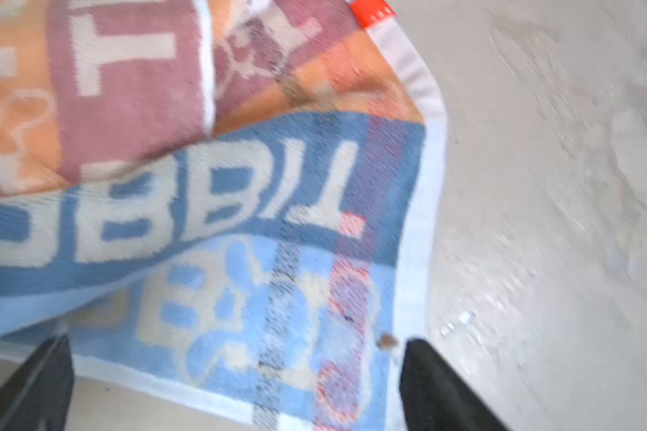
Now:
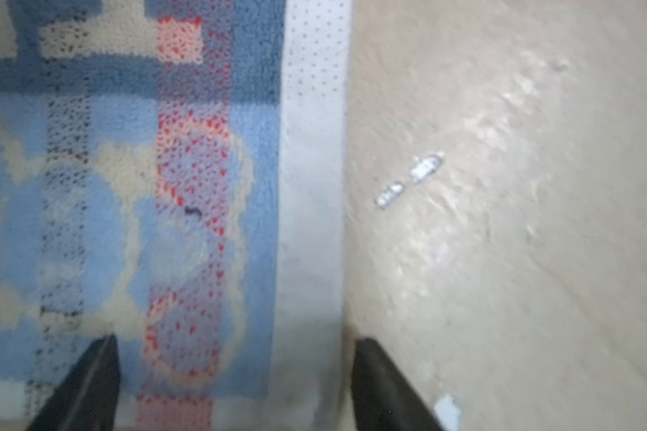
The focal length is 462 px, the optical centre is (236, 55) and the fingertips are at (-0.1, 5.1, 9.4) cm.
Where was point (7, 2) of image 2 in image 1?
[290, 194]
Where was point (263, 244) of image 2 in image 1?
[383, 344]
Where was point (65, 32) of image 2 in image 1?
[299, 210]
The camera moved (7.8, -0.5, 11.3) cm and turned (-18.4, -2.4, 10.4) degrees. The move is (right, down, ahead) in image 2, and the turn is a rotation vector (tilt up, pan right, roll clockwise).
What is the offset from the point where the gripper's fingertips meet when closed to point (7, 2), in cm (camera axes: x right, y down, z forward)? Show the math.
Match in image 1: (290, 194)
Lens distortion: small
Corrected for the turn = (290, 194) rotated by (18.4, 2.4, -10.4) degrees = (318, 30)
Disparity in x = 318 - 7 = 311 px
Pixels from centre = 318 - 236 = 82 px
Depth = (focal length × move right - pixels from centre × move ahead) / disparity = (462 × 7.8 - 82 × 11.3) / 311 = (3603.6 - 926.6) / 311 = 2677 / 311 = 8.6 cm
Right of the camera = (x - centre x) × depth / focal length = (7 - 236) × 8.6 / 462 = -4.3 cm
Down from the camera = (y - centre y) × depth / focal length = (2 - 55) × 8.6 / 462 = -1.0 cm
From the fingertips = (right, down, depth) - fingertips = (-4.3, -1.0, 8.6) - (-0.1, 5.1, 9.4) = (-4.2, -6.1, -0.8) cm
Between the fingers? no
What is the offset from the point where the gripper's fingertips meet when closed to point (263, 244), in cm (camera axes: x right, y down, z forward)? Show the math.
Match in image 1: (383, 344)
Lens distortion: small
Corrected for the turn = (383, 344) rotated by (18.4, 2.4, -10.4) degrees = (417, 142)
Disparity in x = 417 - 263 = 154 px
Pixels from centre = 417 - 236 = 181 px
Depth = (focal length × move right - pixels from centre × move ahead) / disparity = (462 × 7.8 - 181 × 11.3) / 154 = (3603.6 - 2045.3) / 154 = 1558.3 / 154 = 10.1 cm
Right of the camera ≈ 0.6 cm
Down from the camera ≈ 3.9 cm
From the fingertips = (right, down, depth) - fingertips = (0.6, 3.9, 10.1) - (-0.1, 5.1, 9.4) = (0.7, -1.2, 0.7) cm
Between the fingers? maybe
